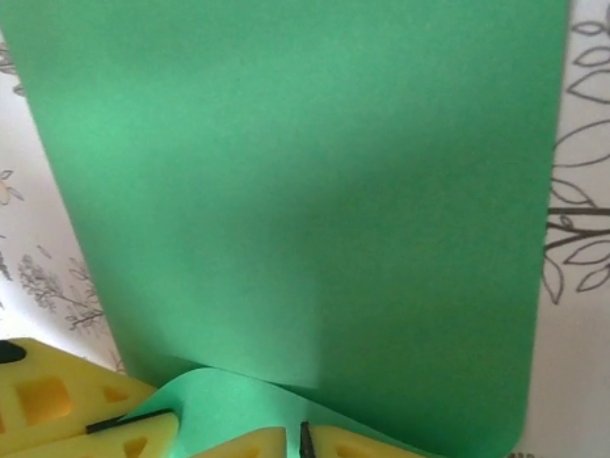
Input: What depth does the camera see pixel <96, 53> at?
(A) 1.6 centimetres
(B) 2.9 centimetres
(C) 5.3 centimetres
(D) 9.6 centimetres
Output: D
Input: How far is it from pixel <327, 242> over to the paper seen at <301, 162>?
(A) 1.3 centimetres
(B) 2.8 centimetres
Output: A
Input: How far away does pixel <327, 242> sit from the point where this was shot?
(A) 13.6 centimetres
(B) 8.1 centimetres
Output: B
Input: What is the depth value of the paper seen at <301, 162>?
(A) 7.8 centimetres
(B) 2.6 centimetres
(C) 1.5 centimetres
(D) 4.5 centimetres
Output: A
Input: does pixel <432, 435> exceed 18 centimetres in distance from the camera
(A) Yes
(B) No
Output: B
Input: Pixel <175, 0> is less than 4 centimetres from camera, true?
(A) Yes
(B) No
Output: B
